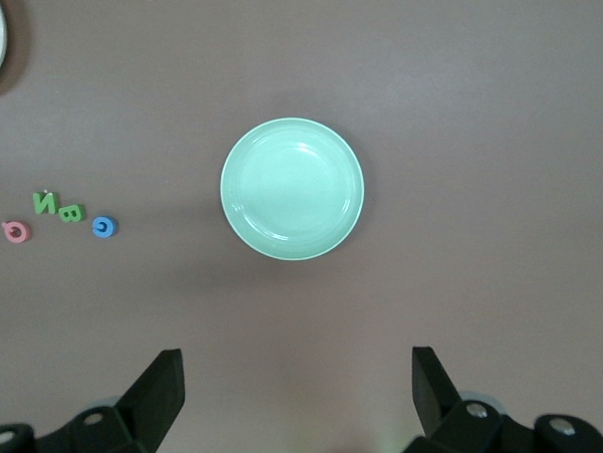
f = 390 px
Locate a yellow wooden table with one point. There isn't a yellow wooden table in this view.
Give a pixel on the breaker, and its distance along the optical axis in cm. This photo doesn't show any breaker.
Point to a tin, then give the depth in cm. I can't answer that: there isn't a tin in the photo.
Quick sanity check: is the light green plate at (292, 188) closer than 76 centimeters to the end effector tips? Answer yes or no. yes
